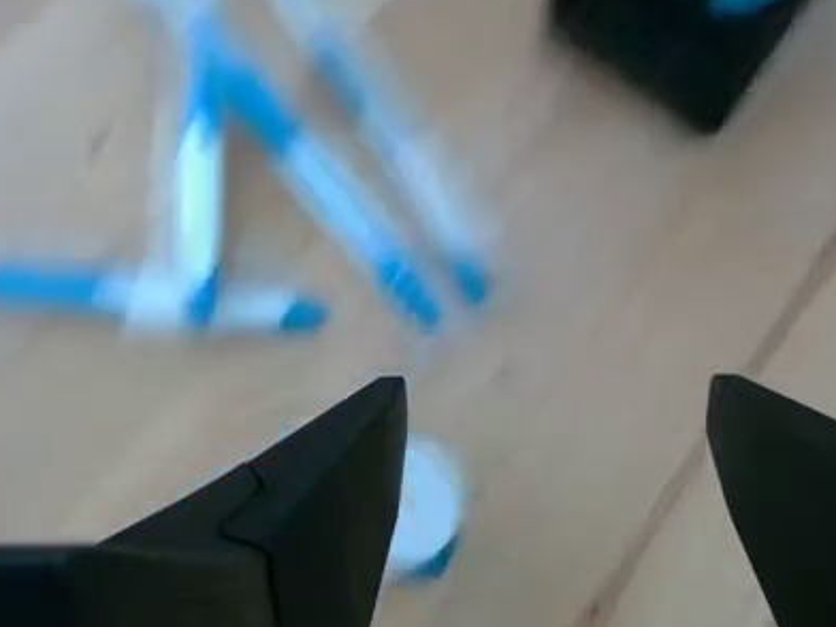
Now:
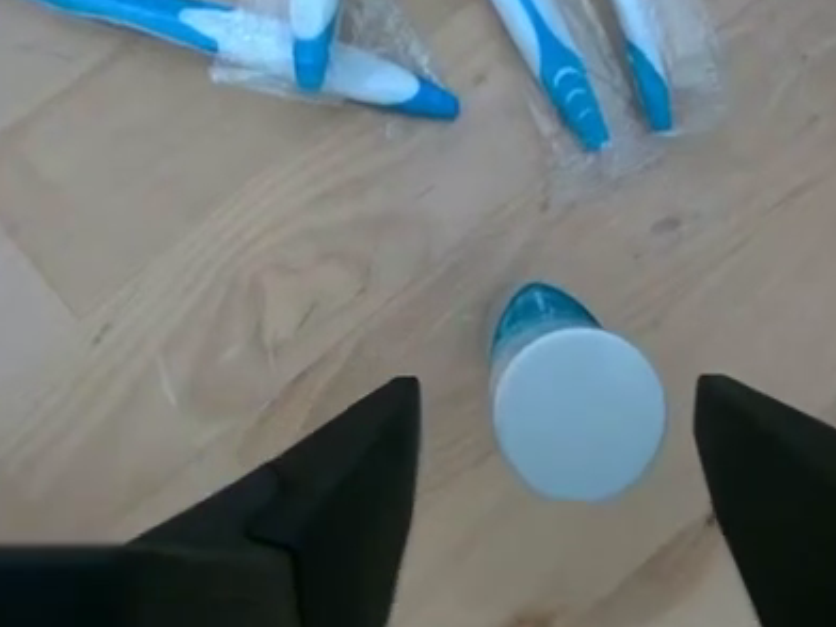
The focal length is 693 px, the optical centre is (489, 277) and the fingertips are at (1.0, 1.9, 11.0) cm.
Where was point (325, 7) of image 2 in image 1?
[209, 259]
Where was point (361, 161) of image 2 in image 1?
[255, 370]
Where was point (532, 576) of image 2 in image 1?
out of view
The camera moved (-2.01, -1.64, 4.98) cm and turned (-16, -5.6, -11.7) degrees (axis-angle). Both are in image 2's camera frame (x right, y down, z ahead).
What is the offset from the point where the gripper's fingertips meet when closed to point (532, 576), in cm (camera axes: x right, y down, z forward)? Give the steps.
Match in image 1: out of view, so can't triangulate
Depth by eye ≈ 18.5 cm
Right of the camera = (x - centre x) * depth / focal length = (532 - 489) * 18.5 / 693 = 1.1 cm
Down from the camera = (y - centre y) * depth / focal length = (576 - 277) * 18.5 / 693 = 8.0 cm
Offset = (right, down, depth) - fingertips = (1.1, 8.0, 18.5) - (1.0, 1.9, 11.0) = (0.1, 6.1, 7.5) cm
Between the fingers? no
